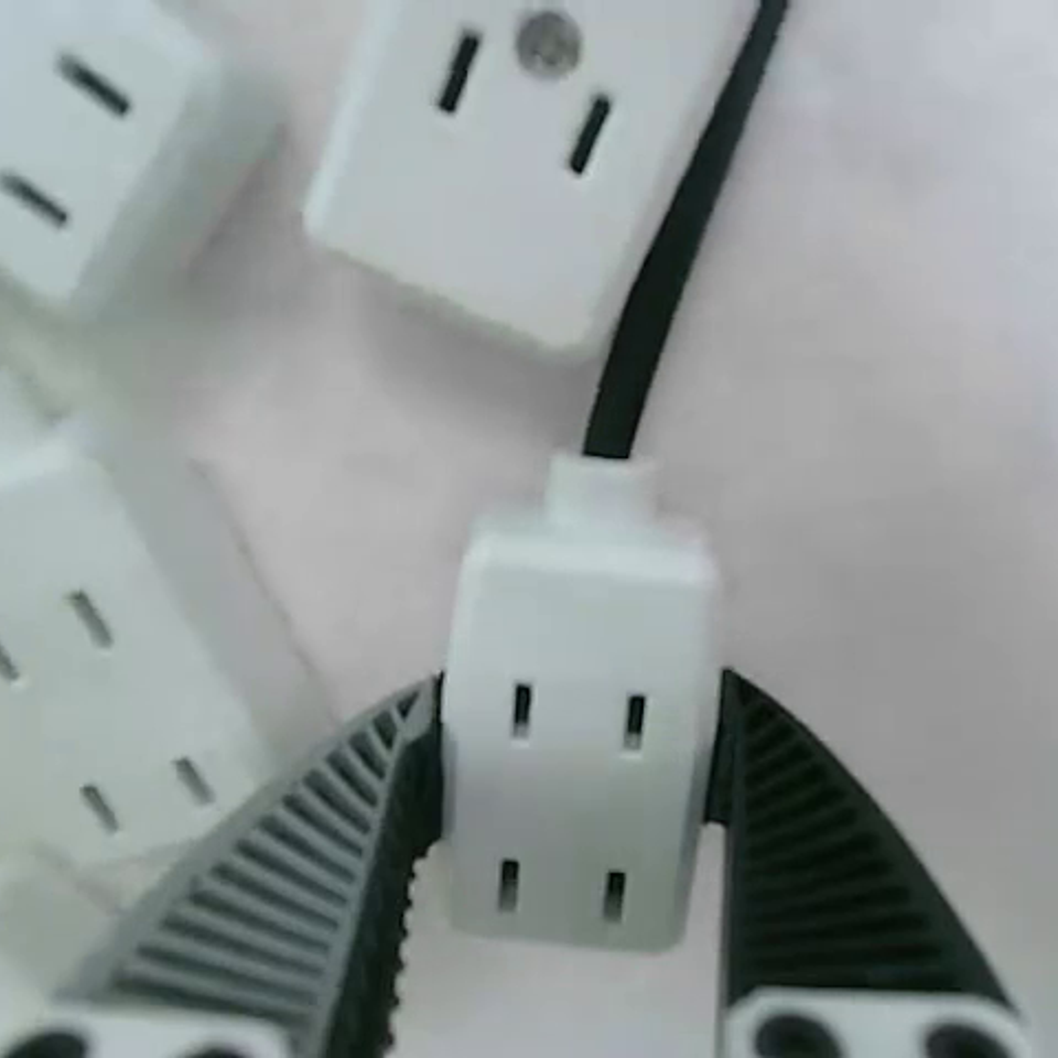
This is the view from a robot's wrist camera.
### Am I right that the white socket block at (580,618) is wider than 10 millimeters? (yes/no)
Yes.

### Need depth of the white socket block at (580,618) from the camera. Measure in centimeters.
Approximately 10.0 centimeters.

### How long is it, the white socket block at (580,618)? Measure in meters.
Approximately 0.053 meters.

